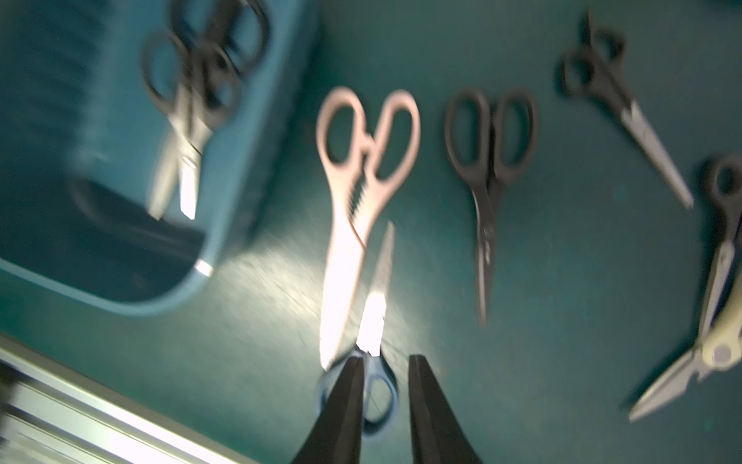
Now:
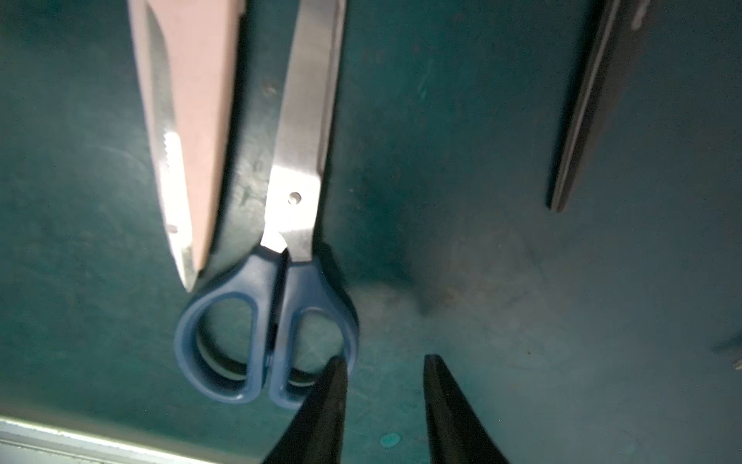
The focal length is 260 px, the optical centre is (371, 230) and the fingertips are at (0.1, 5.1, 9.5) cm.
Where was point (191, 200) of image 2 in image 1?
[334, 329]
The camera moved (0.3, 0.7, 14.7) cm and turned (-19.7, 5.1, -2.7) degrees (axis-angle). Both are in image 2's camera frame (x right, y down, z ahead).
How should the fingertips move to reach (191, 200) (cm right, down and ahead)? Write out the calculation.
Match in image 1: (334, 329)
Lens distortion: small
With the camera's turn undone = (334, 329) rotated by (19.7, -5.1, 2.7) degrees = (311, 234)
Shift in x = 311 - 191 = 120 px
Pixels from centre = 311 - 371 = -60 px
Depth = (focal length × move right - pixels from centre × move ahead) / shift = (260 × 0.3 - (-60) × 14.7) / 120 = (78 - (-882)) / 120 = 960 / 120 = 8.0 cm
Right of the camera = (x - centre x) × depth / focal length = (191 - 371) × 8.0 / 260 = -5.5 cm
Down from the camera = (y - centre y) × depth / focal length = (200 - 230) × 8.0 / 260 = -0.9 cm
From the fingertips = (right, down, depth) - fingertips = (-5.5, -0.9, 8.0) - (0.1, 5.1, 9.5) = (-5.6, -6.0, -1.5) cm
If I closed now, would that point be between the fingertips? no
